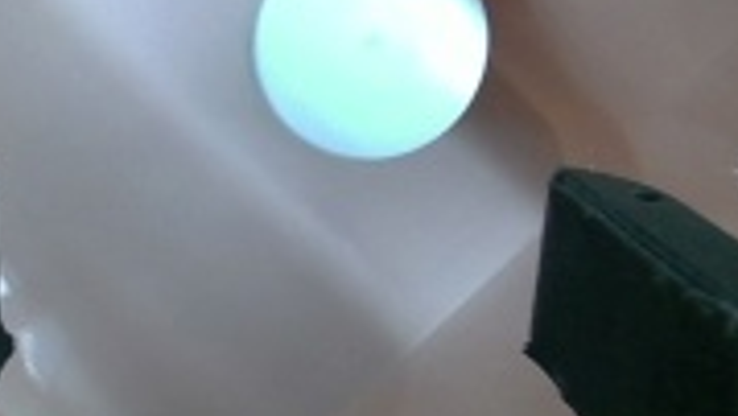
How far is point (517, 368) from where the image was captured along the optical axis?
0.223 metres

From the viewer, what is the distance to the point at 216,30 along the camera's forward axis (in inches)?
8.10

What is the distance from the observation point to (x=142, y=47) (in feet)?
0.668

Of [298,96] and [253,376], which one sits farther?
[253,376]

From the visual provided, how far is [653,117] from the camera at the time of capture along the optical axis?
0.614 feet

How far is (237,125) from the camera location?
0.209 metres

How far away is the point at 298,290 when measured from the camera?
0.217 m

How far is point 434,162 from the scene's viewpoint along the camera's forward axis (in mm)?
218

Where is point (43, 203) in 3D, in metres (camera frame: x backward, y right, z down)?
(-0.204, -0.078, -0.001)

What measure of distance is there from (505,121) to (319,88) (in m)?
0.073

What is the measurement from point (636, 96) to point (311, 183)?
7.2 cm

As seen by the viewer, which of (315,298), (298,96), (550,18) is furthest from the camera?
(315,298)

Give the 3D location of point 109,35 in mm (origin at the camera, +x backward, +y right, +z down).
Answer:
(-202, -61, -41)

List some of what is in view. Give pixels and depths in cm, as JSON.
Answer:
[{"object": "small white ball", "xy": [377, 43], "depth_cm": 15.7}]

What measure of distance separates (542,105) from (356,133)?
72 mm

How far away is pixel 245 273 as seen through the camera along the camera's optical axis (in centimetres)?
21.4
